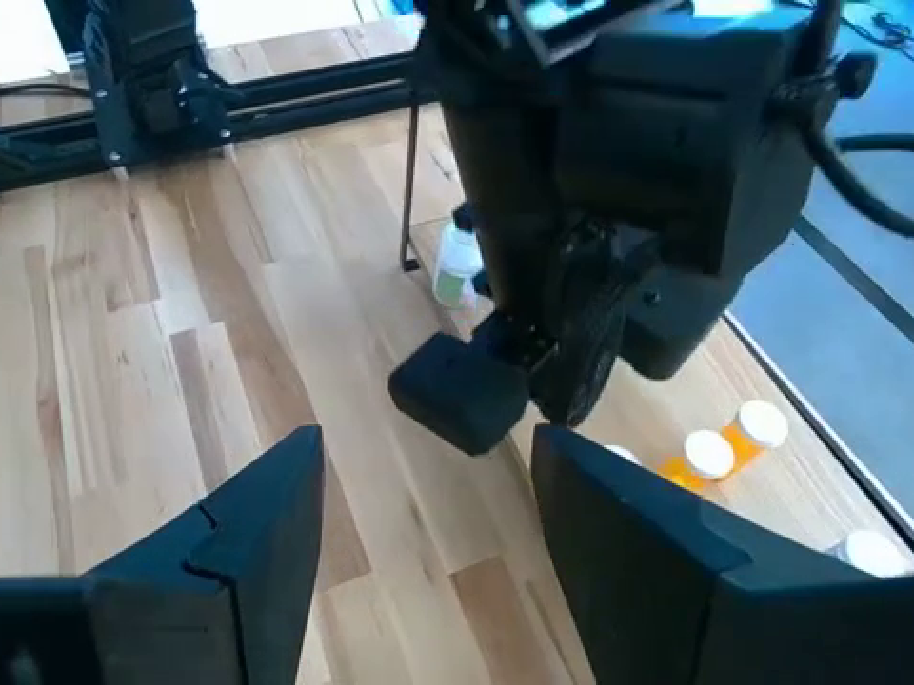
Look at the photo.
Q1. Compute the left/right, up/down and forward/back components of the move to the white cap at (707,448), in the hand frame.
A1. Right 6.5 inches, down 4.5 inches, forward 7.7 inches.

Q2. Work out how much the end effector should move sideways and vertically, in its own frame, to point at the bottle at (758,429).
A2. Right 7.9 inches, down 4.3 inches.

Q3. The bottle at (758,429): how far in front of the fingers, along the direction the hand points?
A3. 8.3 inches.

